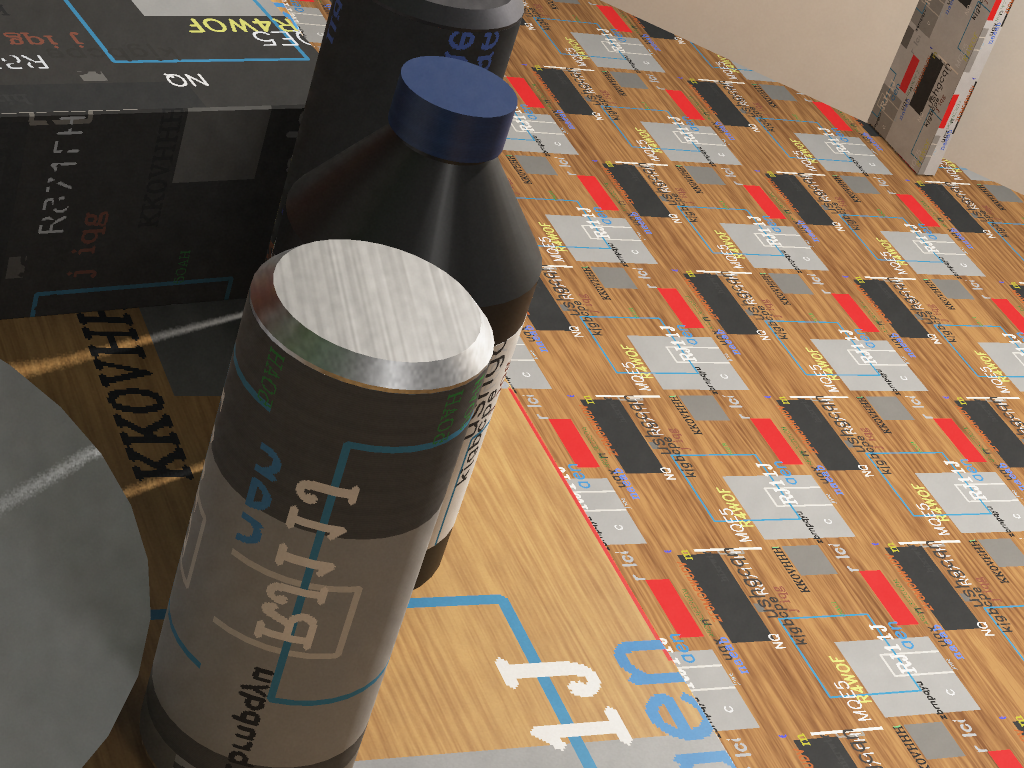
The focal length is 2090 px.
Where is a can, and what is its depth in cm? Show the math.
Location: (313, 507)
Edge pixels: (198, 488), (427, 546)
Span in the image = sqrt((427 - 198)**2 + (546 - 488)**2) = 236 px
Actual span ~ 5.2 cm
Depth = focal length * actual span / span in the image = 2090 * 5.2 / 236 = 46.1 cm
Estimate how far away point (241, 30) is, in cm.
66.7
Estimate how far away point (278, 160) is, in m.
0.645
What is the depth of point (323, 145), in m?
0.600
